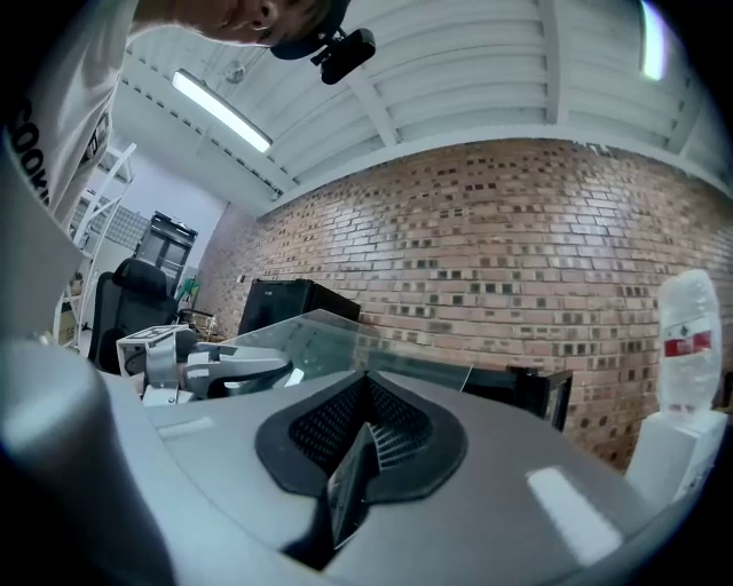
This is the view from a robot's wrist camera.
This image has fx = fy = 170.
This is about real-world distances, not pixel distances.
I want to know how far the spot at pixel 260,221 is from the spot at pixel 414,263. ~2.45 m
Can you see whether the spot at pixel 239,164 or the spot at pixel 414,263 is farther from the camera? The spot at pixel 239,164
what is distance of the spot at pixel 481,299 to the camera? ~0.64 m
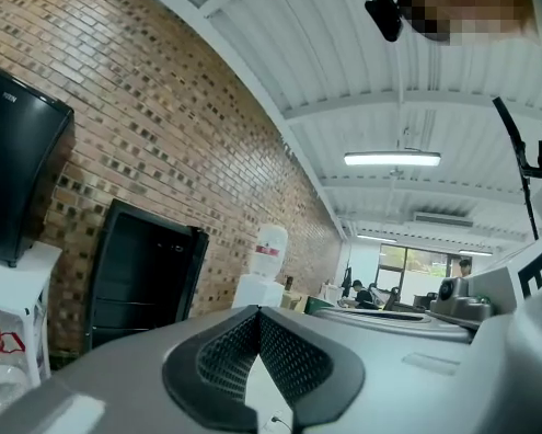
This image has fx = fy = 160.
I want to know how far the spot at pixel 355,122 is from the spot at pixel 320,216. ~1.83 m
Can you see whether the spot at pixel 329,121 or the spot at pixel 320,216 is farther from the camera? The spot at pixel 320,216
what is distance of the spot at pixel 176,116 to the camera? ~0.85 m
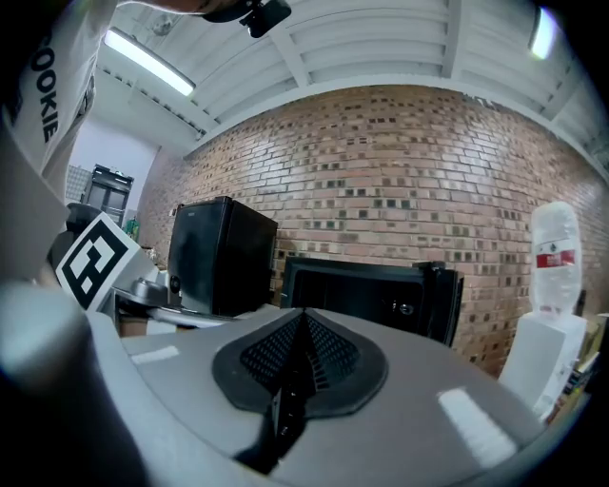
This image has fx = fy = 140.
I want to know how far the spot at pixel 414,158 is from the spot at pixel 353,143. ~0.36 m
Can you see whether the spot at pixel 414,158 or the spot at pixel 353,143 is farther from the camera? The spot at pixel 353,143
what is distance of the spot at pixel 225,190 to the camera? ~1.10 m
